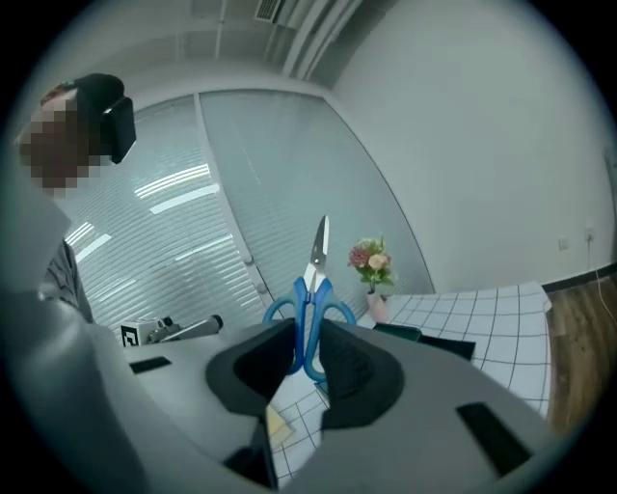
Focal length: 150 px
<question>Let me know the depth of the box @ 428,341. Don't use digits.</question>
<answer>Twenty-five centimetres</answer>
<question>How far apart, point to point, are the point at 362,280 and the box @ 428,341? Don't use digits.</question>
<answer>Twenty-five centimetres</answer>
<question>is the point at 402,205 further away than 200 centimetres from cam
Answer yes or no.</question>
<answer>No</answer>
<question>Who's closer to the camera, the point at 239,194 or the point at 362,280?</question>
<answer>The point at 362,280</answer>
<question>Camera-to-point at 287,121 range? Don't use digits.</question>
<answer>Seventy-six centimetres</answer>
<question>Give the range difference of the point at 253,212 relative to the point at 207,332. Don't use digits.</question>
<answer>Thirty-seven centimetres</answer>
<question>How far from the point at 214,266 is the point at 402,205? Don't use digits.</question>
<answer>One hundred twenty-seven centimetres</answer>
